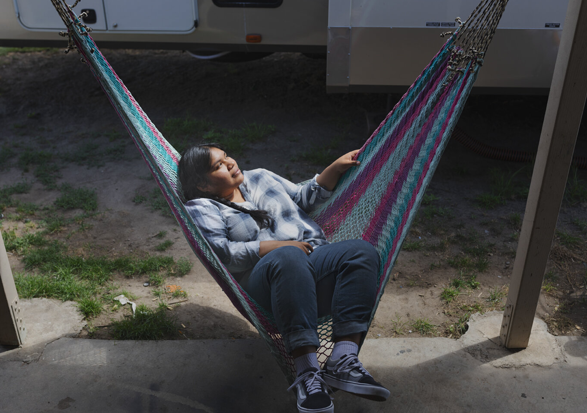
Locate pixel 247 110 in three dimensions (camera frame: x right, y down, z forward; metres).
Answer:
(-0.43, -0.91, 5.05)

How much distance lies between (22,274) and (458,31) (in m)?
2.35

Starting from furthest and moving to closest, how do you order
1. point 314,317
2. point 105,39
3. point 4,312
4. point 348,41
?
1. point 105,39
2. point 348,41
3. point 4,312
4. point 314,317

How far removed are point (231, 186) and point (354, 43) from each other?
2035 millimetres

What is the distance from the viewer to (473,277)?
2.73 m

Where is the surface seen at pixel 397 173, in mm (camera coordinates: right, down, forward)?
(400, -127, 2080)

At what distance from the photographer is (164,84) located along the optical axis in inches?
222

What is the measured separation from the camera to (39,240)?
9.87 feet

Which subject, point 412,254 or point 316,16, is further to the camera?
point 316,16

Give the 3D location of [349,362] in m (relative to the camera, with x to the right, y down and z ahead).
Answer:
(0.18, 0.49, 1.68)

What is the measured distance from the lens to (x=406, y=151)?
2.08m

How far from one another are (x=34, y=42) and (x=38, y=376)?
132 inches

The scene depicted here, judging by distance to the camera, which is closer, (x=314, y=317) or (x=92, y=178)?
(x=314, y=317)

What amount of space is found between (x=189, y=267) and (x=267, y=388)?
982 mm

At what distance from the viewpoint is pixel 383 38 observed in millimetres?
3679

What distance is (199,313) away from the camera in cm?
249

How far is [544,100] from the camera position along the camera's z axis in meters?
5.19

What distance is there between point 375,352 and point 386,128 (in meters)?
0.94

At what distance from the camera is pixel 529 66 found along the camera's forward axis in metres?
3.77

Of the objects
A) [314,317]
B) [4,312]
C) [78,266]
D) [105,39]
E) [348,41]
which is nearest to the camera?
[314,317]

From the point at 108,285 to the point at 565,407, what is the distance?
2.06m

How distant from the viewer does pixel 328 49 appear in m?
3.73

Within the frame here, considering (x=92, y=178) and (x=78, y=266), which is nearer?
(x=78, y=266)
